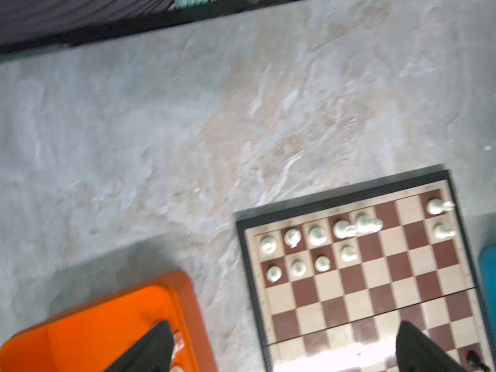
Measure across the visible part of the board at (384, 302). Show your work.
Real span ≈ 28.3 cm
Edges: (258, 330), (476, 282)
Span in pixels = sqrt((476 - 258)^2 + (330 - 282)^2) = 223 px
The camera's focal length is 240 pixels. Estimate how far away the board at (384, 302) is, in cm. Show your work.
Depth = focal length * real span / span in pixels = 240 * 28.3 / 223 = 30.5 cm
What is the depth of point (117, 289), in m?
0.309
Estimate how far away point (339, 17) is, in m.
0.344
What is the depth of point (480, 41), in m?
0.350
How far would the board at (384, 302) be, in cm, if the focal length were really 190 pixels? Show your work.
Depth = focal length * real span / span in pixels = 190 * 28.3 / 223 = 24.1 cm
